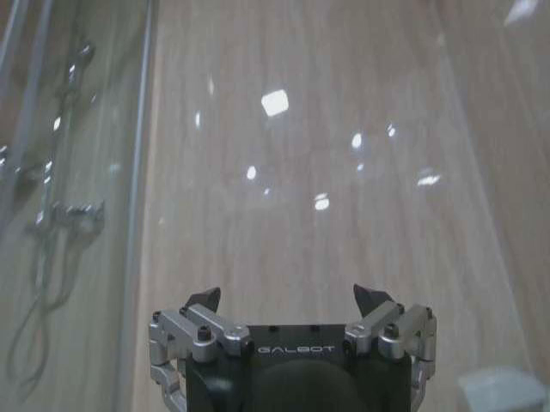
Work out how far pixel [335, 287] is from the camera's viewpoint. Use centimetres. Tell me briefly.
The range from the camera to pixel [335, 287] is 73.5 cm.
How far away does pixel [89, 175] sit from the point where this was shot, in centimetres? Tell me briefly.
The estimated depth of pixel [89, 175] from the camera is 105.6 cm.
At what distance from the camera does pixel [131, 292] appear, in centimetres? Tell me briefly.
The z-distance from the camera to pixel [131, 292] is 94.0 cm.
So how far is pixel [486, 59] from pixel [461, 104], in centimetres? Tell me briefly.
Pixel [461, 104] lies at a distance from pixel [486, 59] of about 16.6 cm.
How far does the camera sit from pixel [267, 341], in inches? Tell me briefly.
Pixel [267, 341] appears at a camera distance of 4.7 in.
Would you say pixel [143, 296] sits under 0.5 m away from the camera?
no
